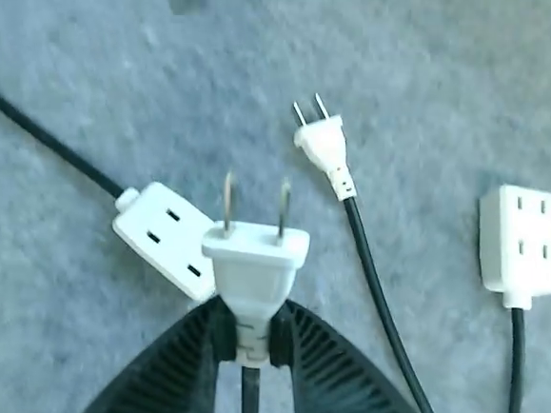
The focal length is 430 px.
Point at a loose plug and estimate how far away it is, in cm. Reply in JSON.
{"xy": [324, 146], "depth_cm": 20.5}
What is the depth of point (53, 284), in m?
0.18
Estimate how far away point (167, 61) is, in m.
0.21
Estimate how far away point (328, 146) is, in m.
0.20
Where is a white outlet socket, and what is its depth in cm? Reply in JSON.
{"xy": [166, 238], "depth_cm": 17.3}
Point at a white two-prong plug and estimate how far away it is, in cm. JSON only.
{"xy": [256, 259], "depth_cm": 10.9}
